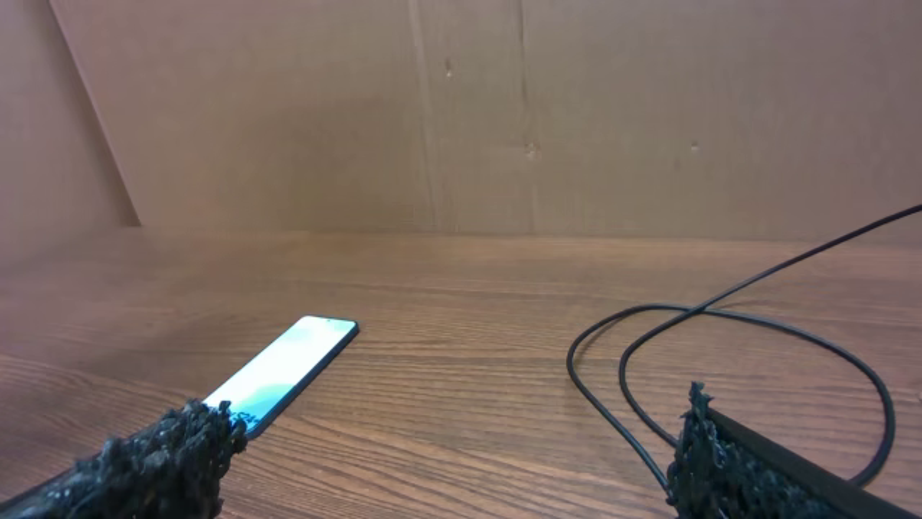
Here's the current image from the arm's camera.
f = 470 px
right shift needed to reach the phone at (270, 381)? No
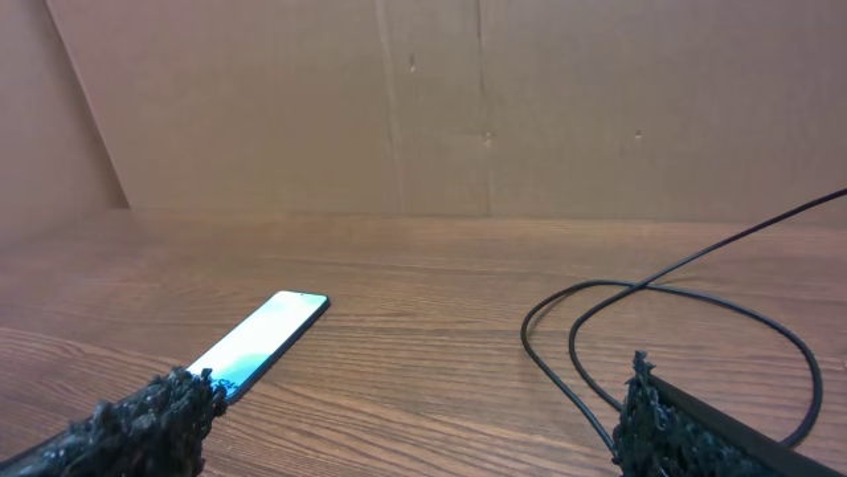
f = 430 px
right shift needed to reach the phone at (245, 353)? No
